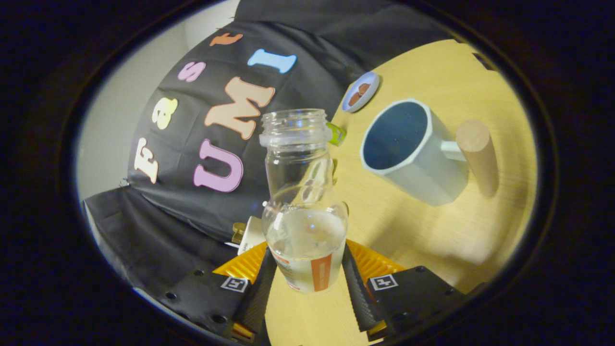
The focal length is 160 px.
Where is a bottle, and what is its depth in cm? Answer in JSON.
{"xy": [303, 202], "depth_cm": 9.1}
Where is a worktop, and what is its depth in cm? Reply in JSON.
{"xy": [423, 226], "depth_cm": 15.6}
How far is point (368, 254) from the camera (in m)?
0.109
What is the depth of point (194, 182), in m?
0.734
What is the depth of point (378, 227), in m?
0.223
